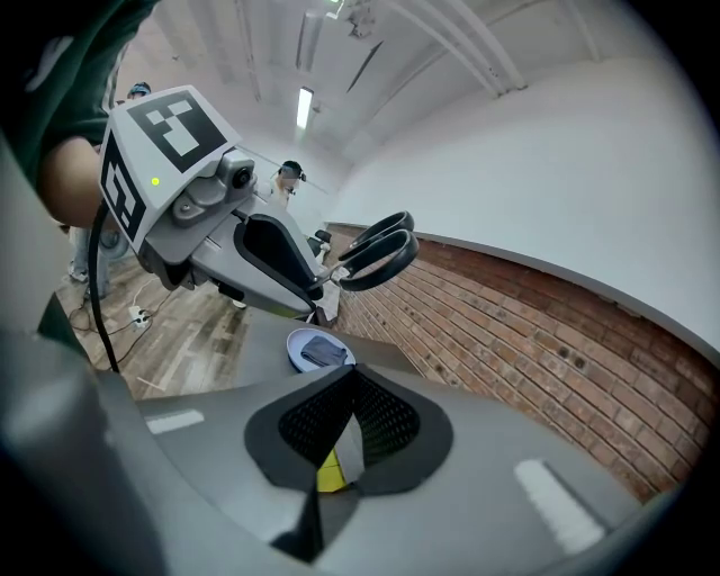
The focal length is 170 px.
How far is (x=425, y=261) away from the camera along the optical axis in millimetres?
1060

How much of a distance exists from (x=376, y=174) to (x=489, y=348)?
2.32 meters

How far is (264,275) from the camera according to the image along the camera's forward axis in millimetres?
118

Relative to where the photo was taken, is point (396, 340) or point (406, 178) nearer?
point (396, 340)

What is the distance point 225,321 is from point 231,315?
0.390 ft

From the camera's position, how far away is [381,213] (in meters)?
1.55

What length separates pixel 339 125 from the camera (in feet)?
8.06

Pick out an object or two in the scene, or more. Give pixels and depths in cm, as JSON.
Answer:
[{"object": "handles", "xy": [380, 253], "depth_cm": 10.4}]

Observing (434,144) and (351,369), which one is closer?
(351,369)

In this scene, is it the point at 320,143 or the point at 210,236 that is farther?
the point at 320,143

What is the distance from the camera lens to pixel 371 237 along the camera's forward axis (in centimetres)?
11.3

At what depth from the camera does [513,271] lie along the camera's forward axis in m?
0.59

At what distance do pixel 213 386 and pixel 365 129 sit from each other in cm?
379.9

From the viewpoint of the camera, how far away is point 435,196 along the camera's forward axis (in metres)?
0.99

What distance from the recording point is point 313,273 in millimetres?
155

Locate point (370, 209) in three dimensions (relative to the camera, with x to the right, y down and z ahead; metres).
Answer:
(0.138, -0.821, 1.800)

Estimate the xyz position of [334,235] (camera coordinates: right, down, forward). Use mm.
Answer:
(-434, -892, 3074)

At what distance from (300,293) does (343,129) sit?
12.354 ft
